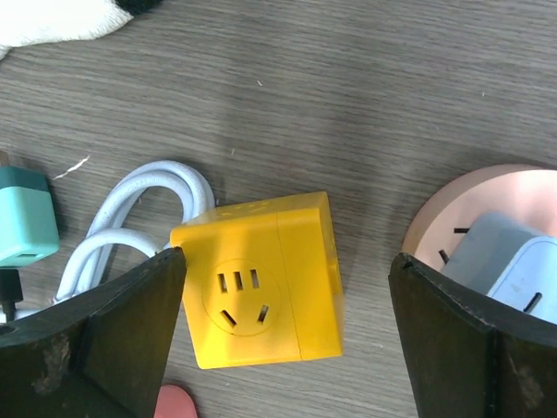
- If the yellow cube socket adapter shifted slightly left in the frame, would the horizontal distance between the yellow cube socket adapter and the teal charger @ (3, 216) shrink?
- Yes
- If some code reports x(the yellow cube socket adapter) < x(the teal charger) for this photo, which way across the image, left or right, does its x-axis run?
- Left
